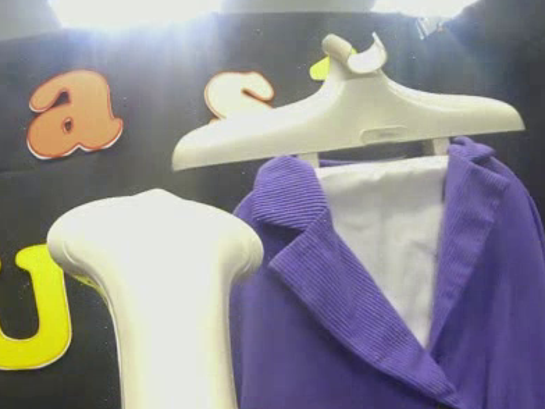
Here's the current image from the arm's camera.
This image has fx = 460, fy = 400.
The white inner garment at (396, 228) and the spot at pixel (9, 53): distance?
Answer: Approximately 1073 millimeters
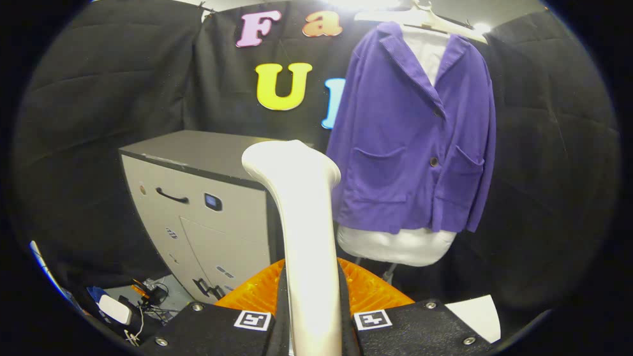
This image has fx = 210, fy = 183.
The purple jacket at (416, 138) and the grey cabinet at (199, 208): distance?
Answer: Approximately 512 millimeters
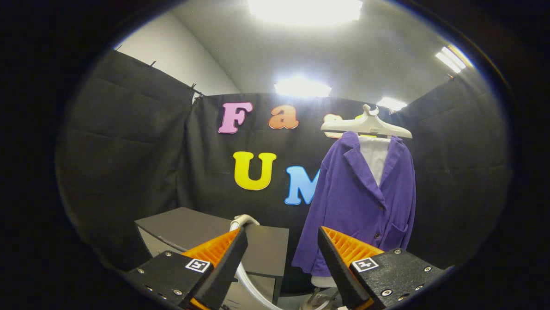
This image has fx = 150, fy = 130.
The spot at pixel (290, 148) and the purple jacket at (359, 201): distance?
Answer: Approximately 757 millimeters
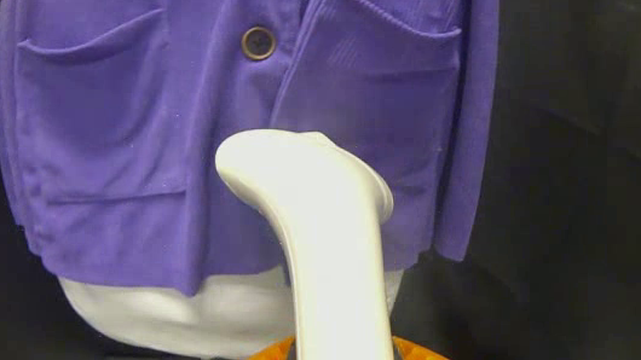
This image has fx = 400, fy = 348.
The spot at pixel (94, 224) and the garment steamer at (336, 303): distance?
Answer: Approximately 238 millimeters
